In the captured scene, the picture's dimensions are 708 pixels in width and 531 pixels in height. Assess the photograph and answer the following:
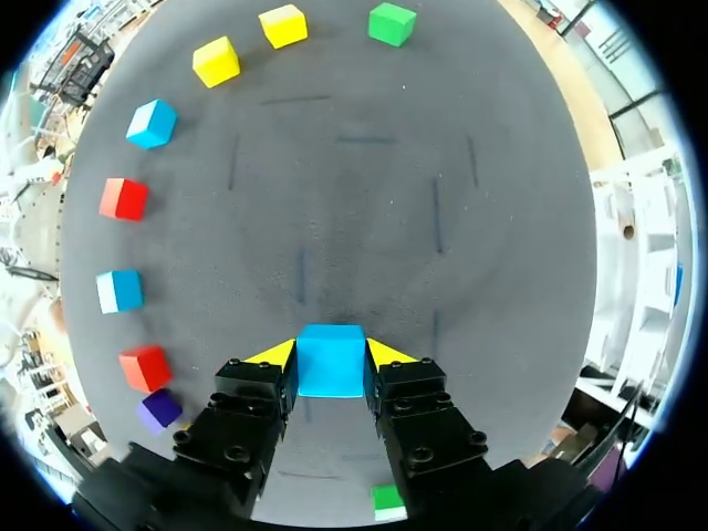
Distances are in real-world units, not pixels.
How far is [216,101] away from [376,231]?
162 millimetres

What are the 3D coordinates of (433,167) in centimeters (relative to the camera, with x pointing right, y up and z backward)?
(5.9, 5.6, -13.0)

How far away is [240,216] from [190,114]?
11.1 centimetres

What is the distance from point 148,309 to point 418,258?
20.3cm

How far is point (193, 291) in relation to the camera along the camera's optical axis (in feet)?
0.447

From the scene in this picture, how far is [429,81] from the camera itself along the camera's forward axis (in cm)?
12.9

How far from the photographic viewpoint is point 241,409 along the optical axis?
5.8 cm

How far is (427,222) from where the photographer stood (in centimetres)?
13.1

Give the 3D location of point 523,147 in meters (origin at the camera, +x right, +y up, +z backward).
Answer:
(0.146, 0.088, -0.126)

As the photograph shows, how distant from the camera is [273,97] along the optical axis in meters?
0.134

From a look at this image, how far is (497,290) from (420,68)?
17.5 cm

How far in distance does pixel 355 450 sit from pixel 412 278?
13.8 cm

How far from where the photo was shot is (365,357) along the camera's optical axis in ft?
0.309

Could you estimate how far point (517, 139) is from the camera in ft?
0.415

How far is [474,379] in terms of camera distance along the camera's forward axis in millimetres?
129

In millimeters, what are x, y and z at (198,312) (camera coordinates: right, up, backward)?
(-96, -37, -136)

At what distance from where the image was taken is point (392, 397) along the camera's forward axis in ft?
0.218

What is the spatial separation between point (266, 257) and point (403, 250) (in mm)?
80
